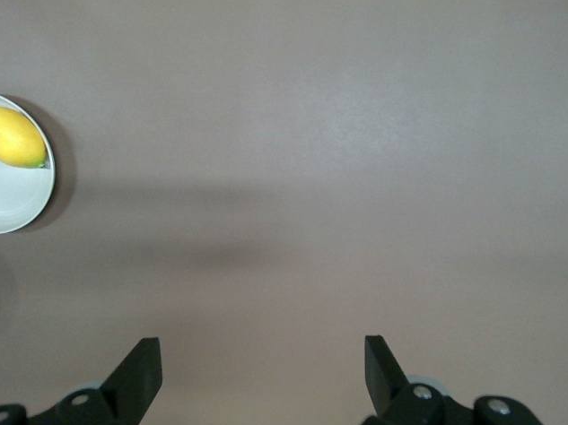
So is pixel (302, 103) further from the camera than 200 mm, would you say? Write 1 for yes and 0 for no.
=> 1
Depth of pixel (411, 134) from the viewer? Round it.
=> 48 cm
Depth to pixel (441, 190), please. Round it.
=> 48 cm
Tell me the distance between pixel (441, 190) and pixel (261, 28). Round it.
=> 33 cm
